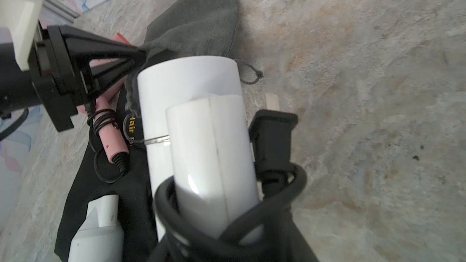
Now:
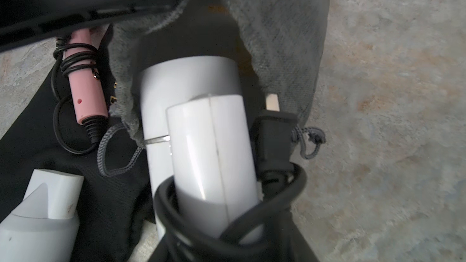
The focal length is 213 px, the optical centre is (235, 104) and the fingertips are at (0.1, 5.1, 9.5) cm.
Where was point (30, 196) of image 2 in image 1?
[87, 217]
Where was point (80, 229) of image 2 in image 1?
[125, 235]
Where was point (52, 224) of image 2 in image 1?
[103, 231]
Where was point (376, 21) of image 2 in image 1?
[284, 5]
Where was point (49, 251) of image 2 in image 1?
[104, 249]
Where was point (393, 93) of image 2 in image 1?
[307, 48]
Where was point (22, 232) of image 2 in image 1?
[85, 238]
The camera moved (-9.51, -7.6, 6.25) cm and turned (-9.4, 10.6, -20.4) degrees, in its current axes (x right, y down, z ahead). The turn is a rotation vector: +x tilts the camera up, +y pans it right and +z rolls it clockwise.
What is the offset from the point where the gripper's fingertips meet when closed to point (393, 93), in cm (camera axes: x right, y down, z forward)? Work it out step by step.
Match in image 1: (307, 48)
Lens distortion: small
With the camera's turn undone = (307, 48) rotated by (9.4, -10.6, 20.4) degrees = (289, 36)
Shift in x = 289 - 393 = -104 px
Pixels from centre = 289 - 235 = 54 px
Depth = (focal length × move right - pixels from centre × move ahead) / shift = (213 × (-9.51) - 54 × 6.25) / (-104) = (-2025.63 - 337.5) / (-104) = -2363.13 / (-104) = 22.7 cm
Right of the camera = (x - centre x) × depth / focal length = (393 - 235) × 22.7 / 213 = 16.8 cm
Down from the camera = (y - centre y) × depth / focal length = (93 - 104) × 22.7 / 213 = -1.2 cm
From the fingertips = (right, down, depth) - fingertips = (16.8, -1.2, 22.7) - (0.1, 5.1, 9.5) = (16.7, -6.3, 13.2) cm
Between the fingers? no
